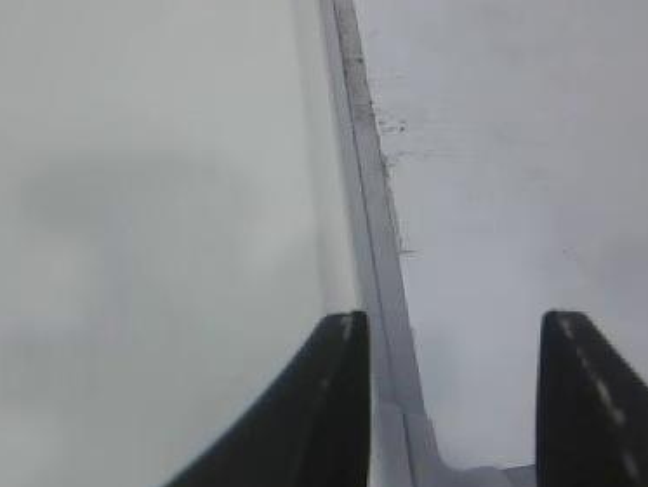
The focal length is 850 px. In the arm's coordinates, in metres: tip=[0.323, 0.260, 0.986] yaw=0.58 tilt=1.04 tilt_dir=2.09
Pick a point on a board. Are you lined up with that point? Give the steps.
Board: pixel (577, 21)
Spot straight below the gripper: below the image
Offset right in the image ≈ 0.088 m
Offset up in the image ≈ 0.288 m
Image right, in the arm's axes = (cos(yaw), sin(yaw)) = (cos(0.58), sin(0.58)) = (0.836, 0.548)
Image up, in the arm's axes = (-sin(yaw), cos(yaw)) = (-0.548, 0.836)
Move = offset right × image right + offset up × image up = 0.088 × (0.836, 0.548) + 0.288 × (-0.548, 0.836) = (-0.084, 0.289) m
New position = tip + move = (0.323, 0.260) + (-0.084, 0.289) = (0.239, 0.549) m
Distance to move = √((-0.084)² + 0.289²) = 0.301 m
Lined up (within 0.02 m)? 0.301 ≥ 0.02, so no
